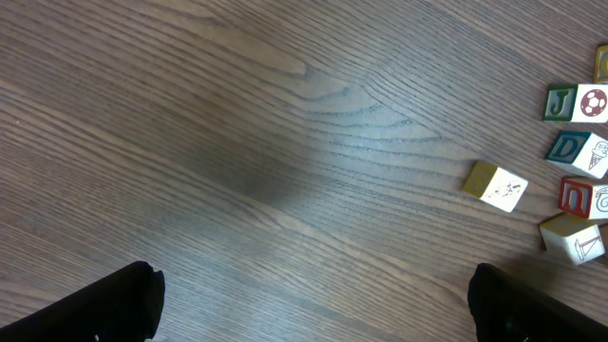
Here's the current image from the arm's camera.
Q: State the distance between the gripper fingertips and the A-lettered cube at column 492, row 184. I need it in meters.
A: Looks like 0.220 m.
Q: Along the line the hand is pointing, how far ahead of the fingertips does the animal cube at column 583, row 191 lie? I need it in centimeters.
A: Around 16.0 cm forward.
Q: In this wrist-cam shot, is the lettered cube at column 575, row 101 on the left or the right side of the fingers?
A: From what I can see, right.
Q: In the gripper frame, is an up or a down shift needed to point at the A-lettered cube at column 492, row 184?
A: Shift down.
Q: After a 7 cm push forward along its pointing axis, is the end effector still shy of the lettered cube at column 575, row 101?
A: Yes
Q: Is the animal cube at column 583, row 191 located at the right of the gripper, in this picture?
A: Yes
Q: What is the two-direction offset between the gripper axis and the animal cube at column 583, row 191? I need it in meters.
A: Move the gripper 0.242 m right and 0.060 m down.
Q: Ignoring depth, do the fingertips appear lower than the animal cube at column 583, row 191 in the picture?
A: Yes.
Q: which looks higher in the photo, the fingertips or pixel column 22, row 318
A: In the photo, the fingertips appear higher than pixel column 22, row 318.
